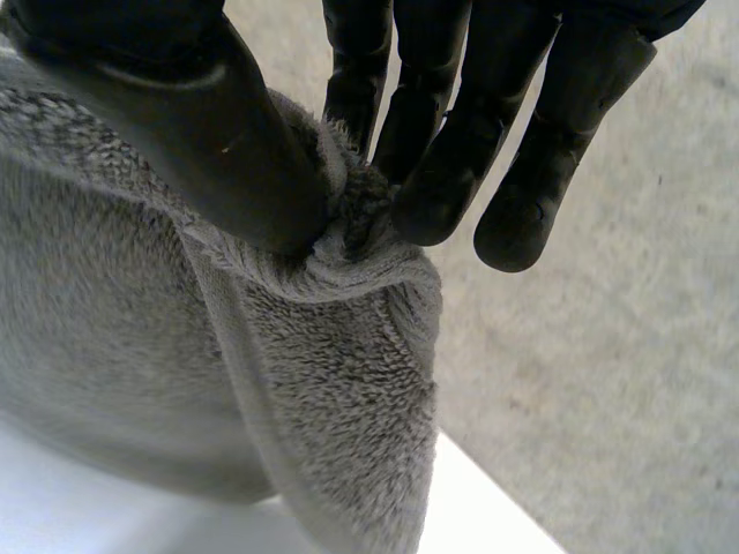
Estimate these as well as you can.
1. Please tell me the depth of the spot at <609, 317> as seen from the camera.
23.0in
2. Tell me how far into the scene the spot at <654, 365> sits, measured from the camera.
22.4in
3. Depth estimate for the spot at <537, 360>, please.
24.4in
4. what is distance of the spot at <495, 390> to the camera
25.3in
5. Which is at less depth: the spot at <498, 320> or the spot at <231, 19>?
the spot at <498, 320>
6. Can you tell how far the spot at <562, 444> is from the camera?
24.3in
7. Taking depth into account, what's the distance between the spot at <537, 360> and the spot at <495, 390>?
2.9in
